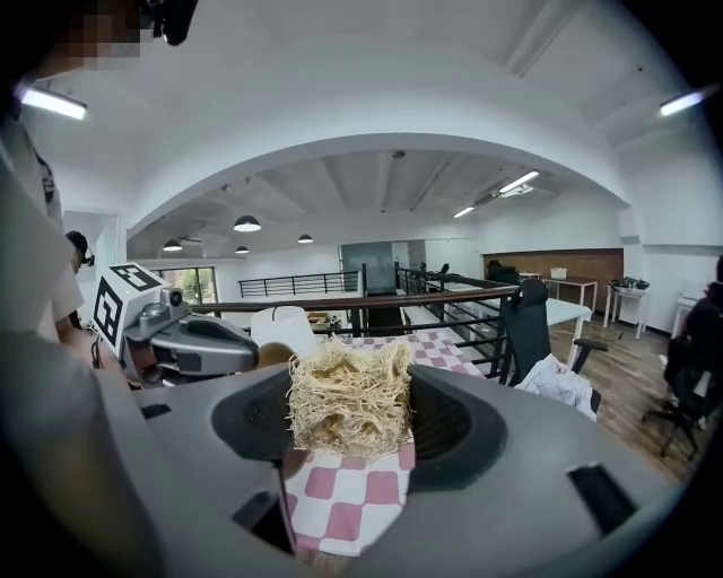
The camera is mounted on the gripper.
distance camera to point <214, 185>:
125.0 centimeters.
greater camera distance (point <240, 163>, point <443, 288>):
Point <443, 288>.
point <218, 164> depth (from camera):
106.3 centimeters.
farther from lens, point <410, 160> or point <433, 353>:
Point <410, 160>.
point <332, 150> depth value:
114.0 centimeters.
